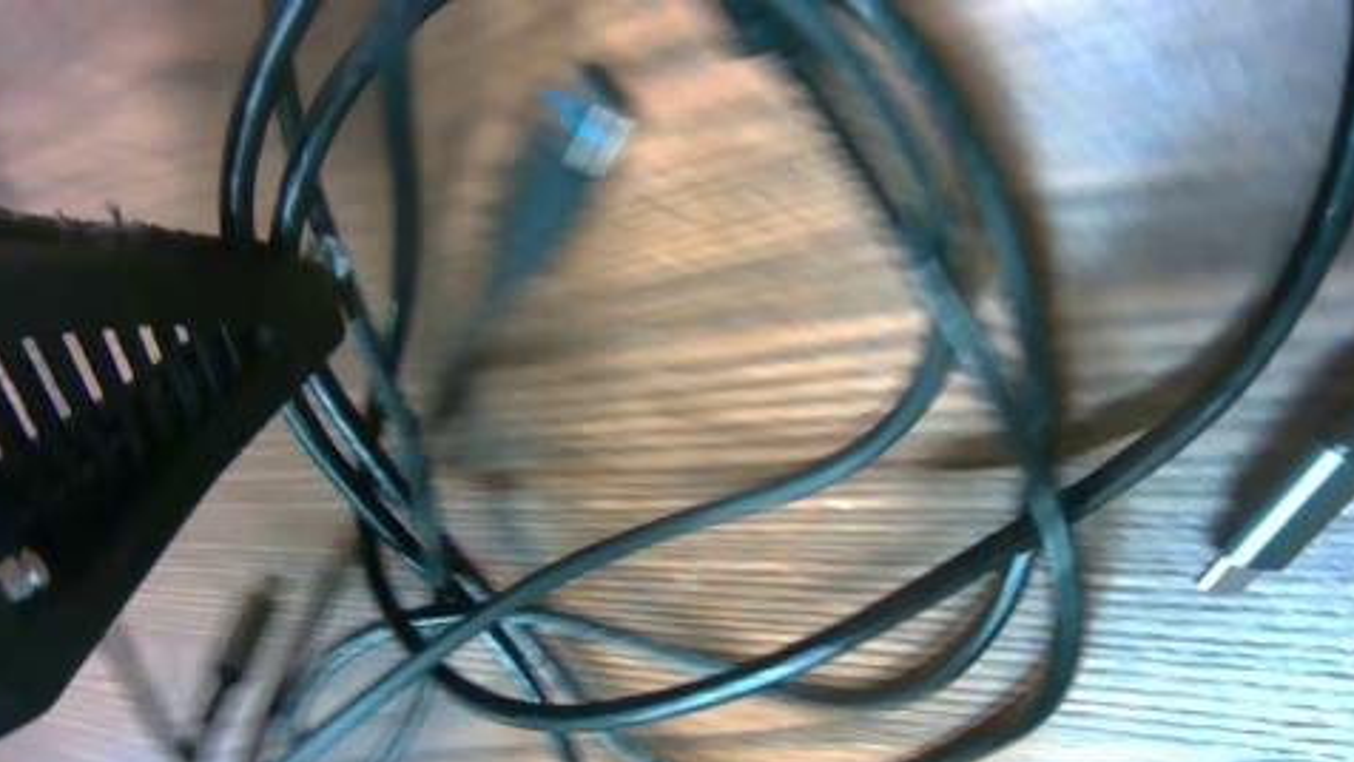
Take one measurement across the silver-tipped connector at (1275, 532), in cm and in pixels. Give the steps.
Physical size ≈ 2.8 cm
Edge pixels: (1217, 593), (1352, 454)
Apparent size = sqrt((1352 - 1217)^2 + (593 - 454)^2) = 194 px
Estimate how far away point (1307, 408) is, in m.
0.120
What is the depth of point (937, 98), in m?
0.125
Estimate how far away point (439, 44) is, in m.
0.161
